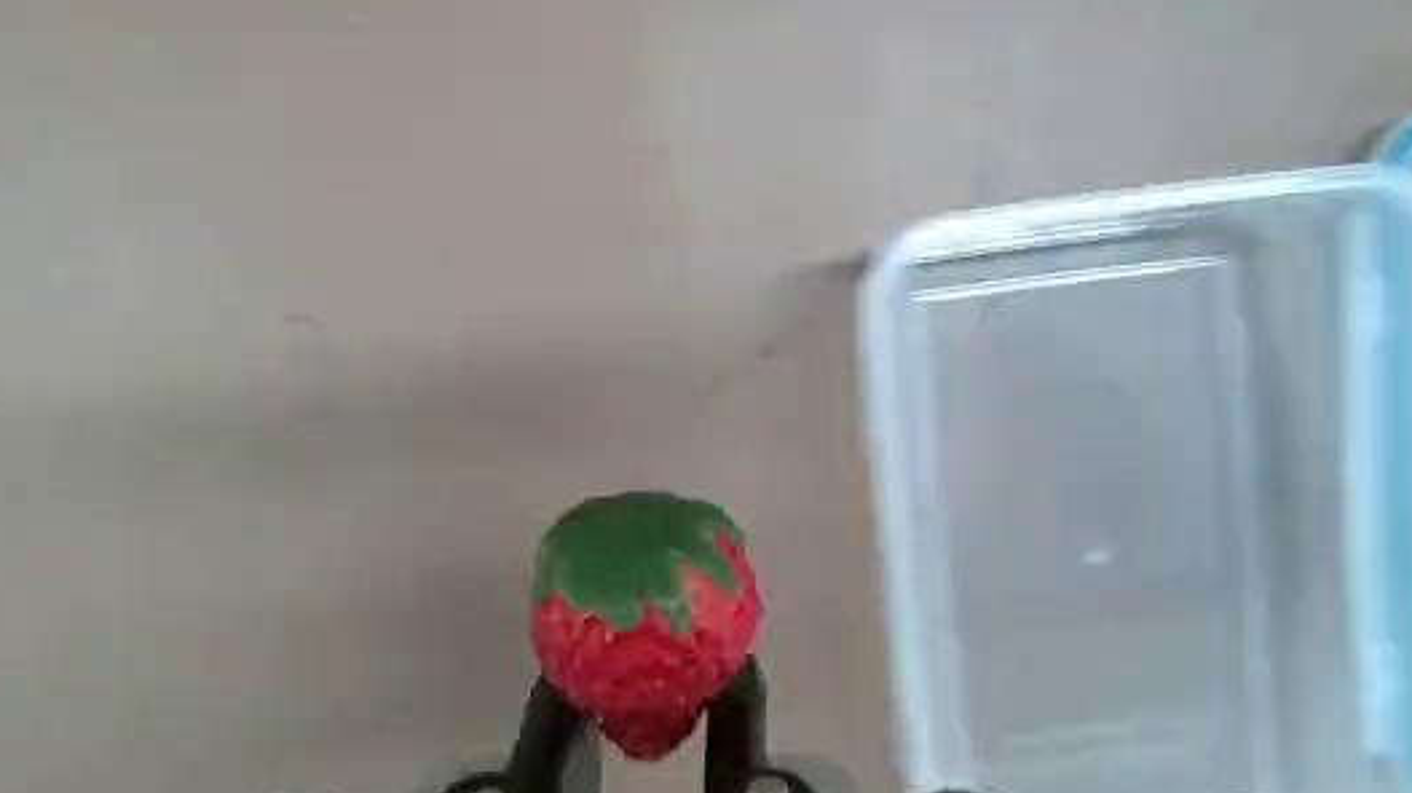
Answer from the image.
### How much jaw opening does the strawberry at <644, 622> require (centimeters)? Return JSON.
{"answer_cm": 3.3}

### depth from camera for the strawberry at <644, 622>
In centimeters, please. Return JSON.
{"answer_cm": 13.3}

